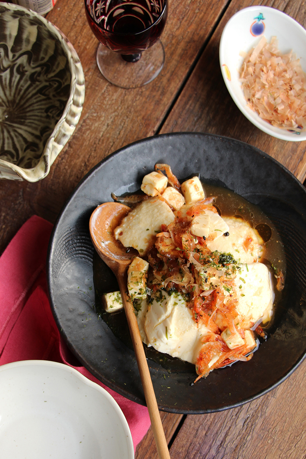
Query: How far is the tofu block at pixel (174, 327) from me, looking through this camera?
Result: Estimated at 36.0 cm.
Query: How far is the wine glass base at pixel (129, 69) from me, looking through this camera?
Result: Estimated at 41.5 cm.
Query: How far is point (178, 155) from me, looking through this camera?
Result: Estimated at 38.7 cm.
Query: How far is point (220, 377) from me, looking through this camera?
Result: Estimated at 37.2 cm.
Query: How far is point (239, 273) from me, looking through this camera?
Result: Estimated at 37.0 cm.
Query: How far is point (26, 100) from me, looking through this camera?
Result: Estimated at 38.4 cm.
